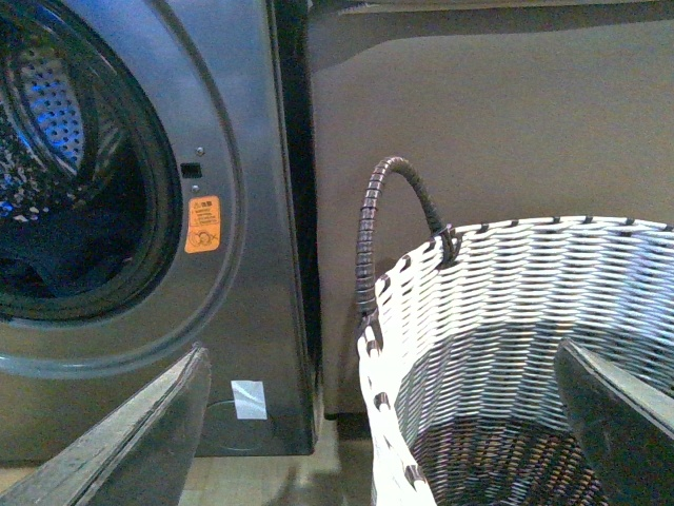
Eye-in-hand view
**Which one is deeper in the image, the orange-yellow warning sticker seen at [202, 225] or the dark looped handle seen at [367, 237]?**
the orange-yellow warning sticker

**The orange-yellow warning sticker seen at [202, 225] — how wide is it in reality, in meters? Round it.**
0.03 m

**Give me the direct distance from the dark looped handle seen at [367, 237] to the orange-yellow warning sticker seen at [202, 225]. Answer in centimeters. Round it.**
24 cm

